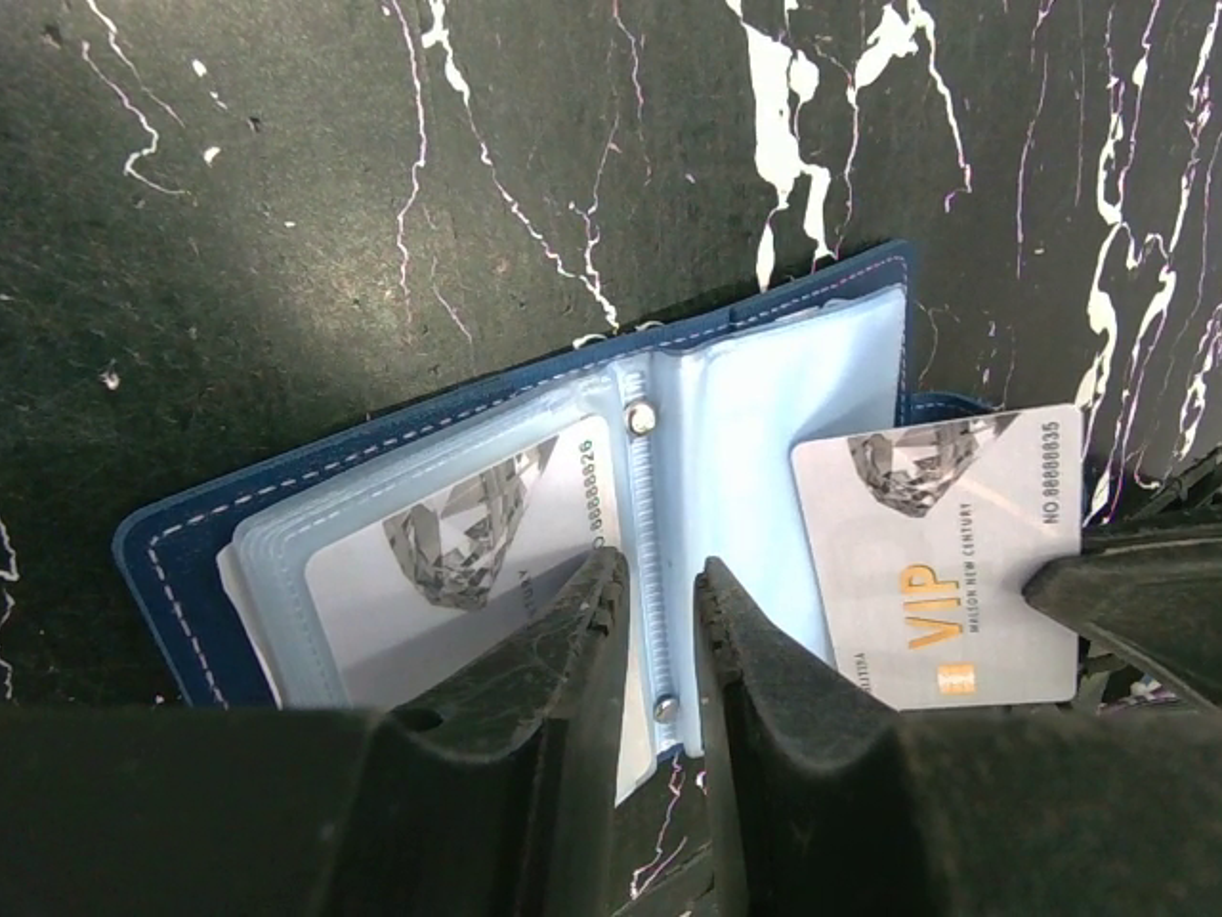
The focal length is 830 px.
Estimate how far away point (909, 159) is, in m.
0.18
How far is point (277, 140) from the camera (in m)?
0.10
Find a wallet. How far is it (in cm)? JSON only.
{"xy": [337, 572], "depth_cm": 11.1}
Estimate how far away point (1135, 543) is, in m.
0.17
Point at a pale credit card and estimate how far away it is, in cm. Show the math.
Position in the image: (938, 501)
Edge pixels: (820, 587), (1077, 550)
Size in pixels = √((1077 − 820)² + (587 − 550)²) = 260 px
Actual size ≈ 5.3 cm
Distance = focal length × actual size ÷ size in pixels = 830 × 5.3 ÷ 260 = 16.9 cm
